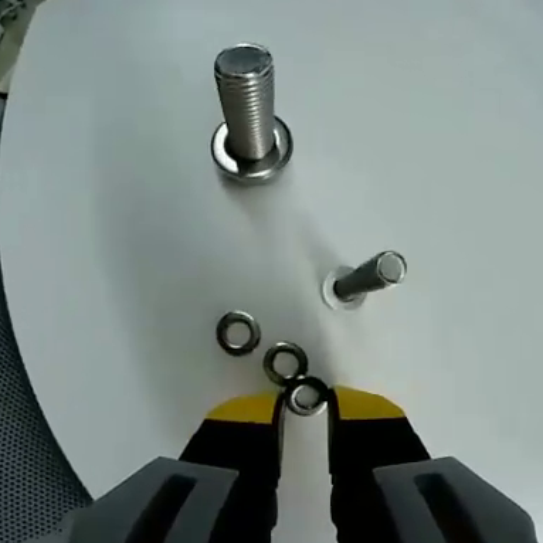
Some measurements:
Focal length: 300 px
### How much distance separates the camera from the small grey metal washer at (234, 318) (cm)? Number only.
12.5

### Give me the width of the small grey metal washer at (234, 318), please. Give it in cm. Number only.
1.9

